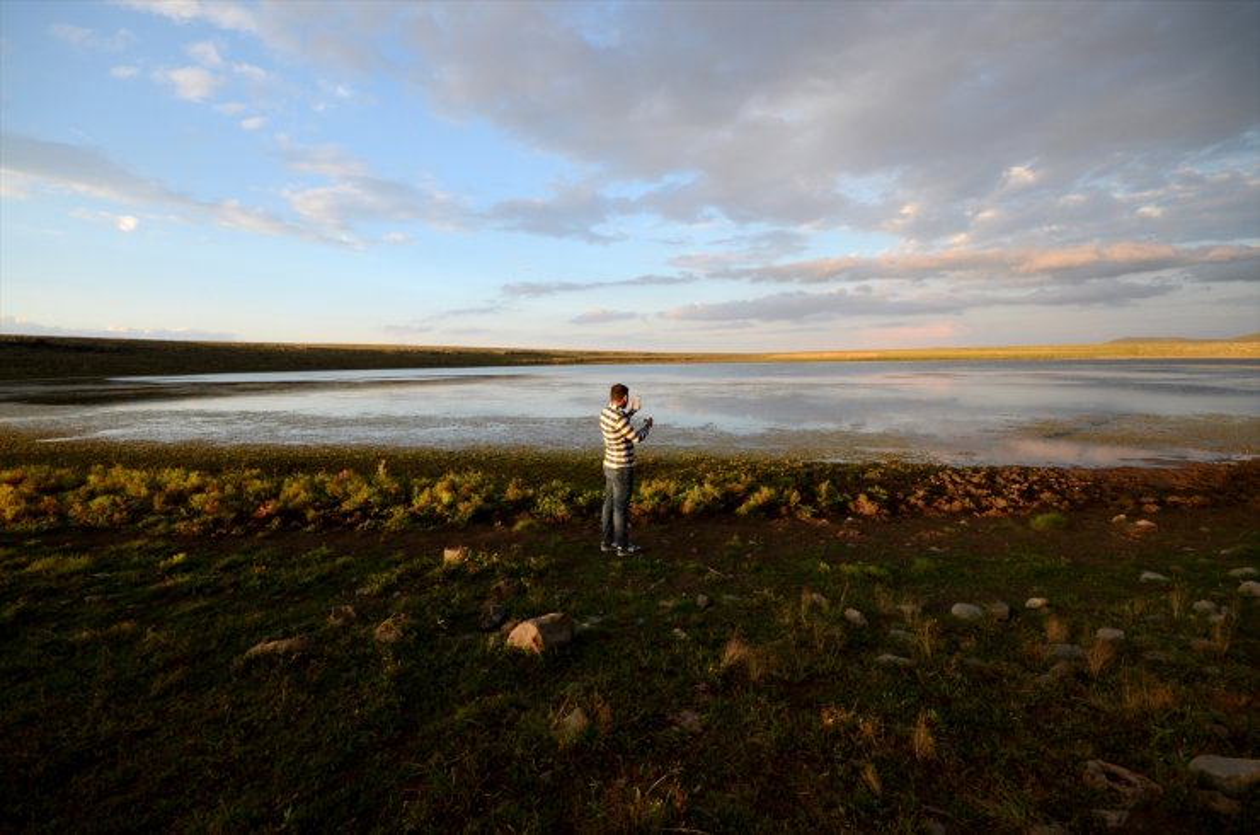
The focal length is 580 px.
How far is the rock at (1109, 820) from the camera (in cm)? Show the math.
Opposite edges: (1090, 813), (1130, 813)
Real size ~ 28.9 cm
Apparent size = 1130 - 1090 = 40 px
Distance from the camera = focal length * real size / apparent size = 580 * 28.9 / 40 = 419.1 cm
